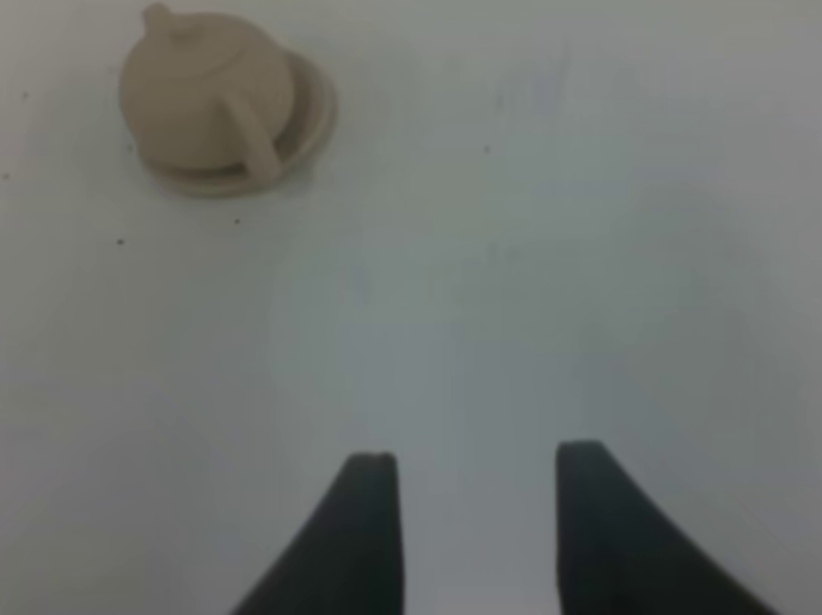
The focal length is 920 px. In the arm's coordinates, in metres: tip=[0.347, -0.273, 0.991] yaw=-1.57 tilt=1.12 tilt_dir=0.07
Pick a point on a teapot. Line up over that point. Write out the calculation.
Teapot: at (196, 79)
Spot straight below the gripper: below the picture
Gap right in the picture ≈ -0.134 m
Gap up in the picture ≈ 0.302 m
Picture right, in the arm's axes = (cos(yaw), sin(yaw)) = (cos(-1.57), sin(-1.57)) = (0.001, -1.000)
Picture up, in the arm's axes = (-sin(yaw), cos(yaw)) = (1.000, 0.001)
Move = gap right × picture right + gap up × picture up = -0.134 × (0.001, -1.000) + 0.302 × (1.000, 0.001) = (0.302, 0.134) m
Goal = tip + move = (0.347, -0.273) + (0.302, 0.134) = (0.649, -0.139) m
Length of the move = √(0.302² + 0.134²) = 0.330 m
Lined up to begin with (within 0.02 m)? 0.330 ≥ 0.02, so no
